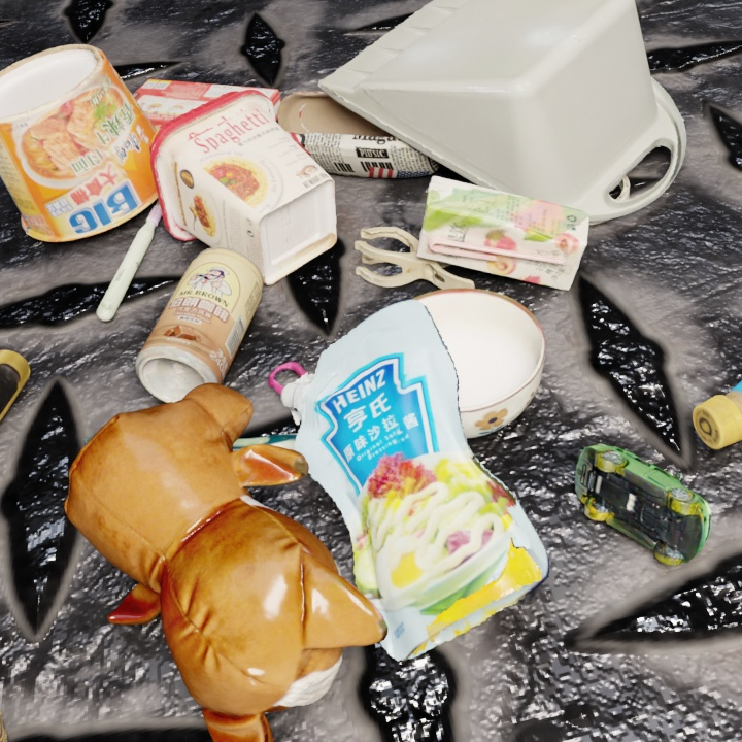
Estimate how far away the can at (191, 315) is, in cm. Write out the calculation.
Edge pixels: (244, 256), (162, 401)
Real size ≈ 12.0 cm
Apparent size = √((244 - 162)² + (401 - 256)²) = 167 px
Focal length ≈ 950 px
Depth = focal length × real size / apparent size = 950 × 12.0 / 167 = 68.3 cm
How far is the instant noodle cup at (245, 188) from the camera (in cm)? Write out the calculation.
Edge pixels: (191, 110), (291, 273)
Real size ≈ 15.4 cm
Apparent size = √((291 - 191)² + (273 - 110)²) = 191 px
Depth = focal length × real size / apparent size = 950 × 15.4 / 191 = 76.6 cm
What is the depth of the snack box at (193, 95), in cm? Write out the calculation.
Edge pixels: (136, 100), (281, 100)
Real size ≈ 14.4 cm
Apparent size = 281 - 136 = 145 px
Depth = focal length × real size / apparent size = 950 × 14.4 / 145 = 94.3 cm
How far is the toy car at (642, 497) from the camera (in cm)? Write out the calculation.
Edge pixels: (576, 463), (704, 542)
Real size ≈ 8.8 cm
Apparent size = √((704 - 576)² + (542 - 463)²) = 150 px
Depth = focal length × real size / apparent size = 950 × 8.8 / 150 = 55.7 cm
